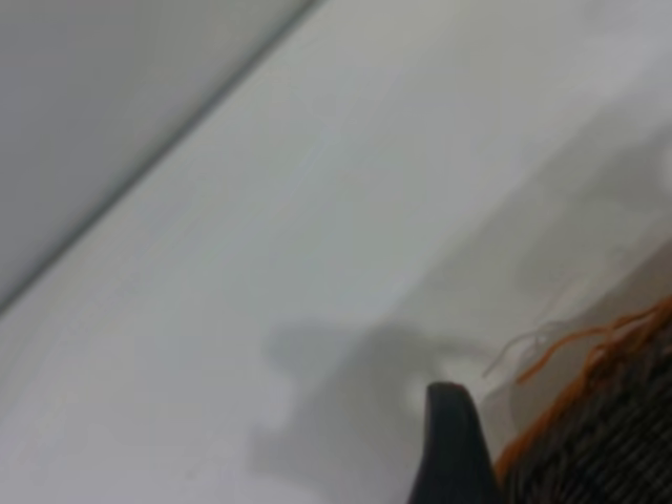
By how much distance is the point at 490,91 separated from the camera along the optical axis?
0.44 m

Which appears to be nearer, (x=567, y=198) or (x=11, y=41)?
(x=11, y=41)

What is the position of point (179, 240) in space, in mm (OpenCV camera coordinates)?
(-113, -13, 444)

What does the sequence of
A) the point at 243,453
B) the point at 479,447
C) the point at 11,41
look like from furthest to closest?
the point at 243,453 > the point at 11,41 > the point at 479,447

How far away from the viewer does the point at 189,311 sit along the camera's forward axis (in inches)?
17.10

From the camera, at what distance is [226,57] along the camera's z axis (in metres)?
0.46

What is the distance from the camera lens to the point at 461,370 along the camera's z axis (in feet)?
1.36

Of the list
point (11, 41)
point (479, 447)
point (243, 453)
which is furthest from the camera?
point (243, 453)

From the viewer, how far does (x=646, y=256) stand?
41.4 centimetres

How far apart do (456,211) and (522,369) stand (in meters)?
0.11

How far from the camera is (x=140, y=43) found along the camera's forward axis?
39.8 cm

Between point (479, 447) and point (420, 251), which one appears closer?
point (479, 447)

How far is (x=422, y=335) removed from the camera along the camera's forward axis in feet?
1.38

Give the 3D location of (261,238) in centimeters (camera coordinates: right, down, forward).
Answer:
(-5.6, -1.4, 43.8)

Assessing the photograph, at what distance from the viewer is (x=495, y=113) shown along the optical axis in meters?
0.44

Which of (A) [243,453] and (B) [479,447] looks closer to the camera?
(B) [479,447]

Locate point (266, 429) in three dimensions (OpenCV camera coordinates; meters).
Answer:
(-0.050, 0.111, 0.418)

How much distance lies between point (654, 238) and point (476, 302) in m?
0.12

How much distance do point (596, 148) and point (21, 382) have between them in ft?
1.36

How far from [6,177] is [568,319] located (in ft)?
1.17

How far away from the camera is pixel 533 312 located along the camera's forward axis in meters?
0.41

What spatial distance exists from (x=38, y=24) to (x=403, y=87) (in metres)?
0.23

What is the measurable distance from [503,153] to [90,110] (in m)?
0.27
